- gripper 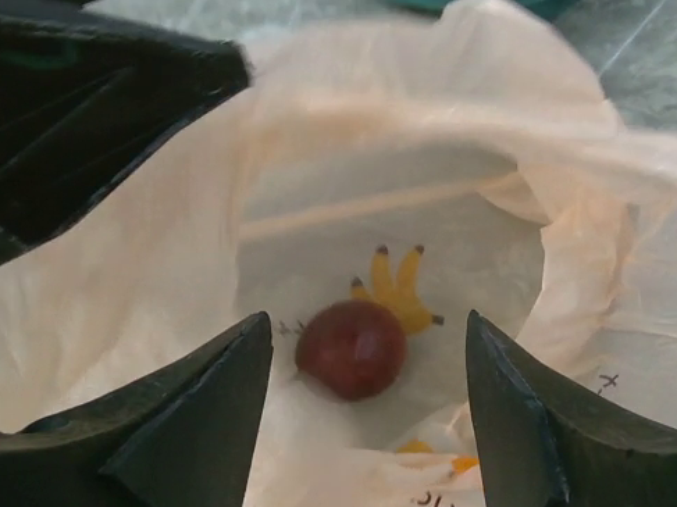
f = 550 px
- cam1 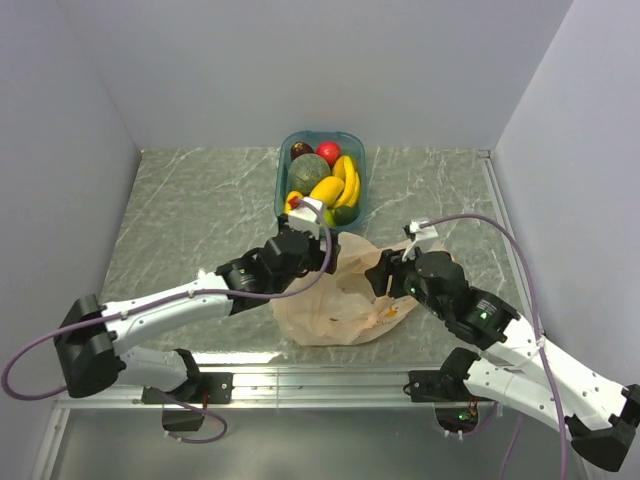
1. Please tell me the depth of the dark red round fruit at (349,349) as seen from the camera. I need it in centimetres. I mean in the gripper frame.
31.7
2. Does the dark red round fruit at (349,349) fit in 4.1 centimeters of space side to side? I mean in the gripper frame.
No
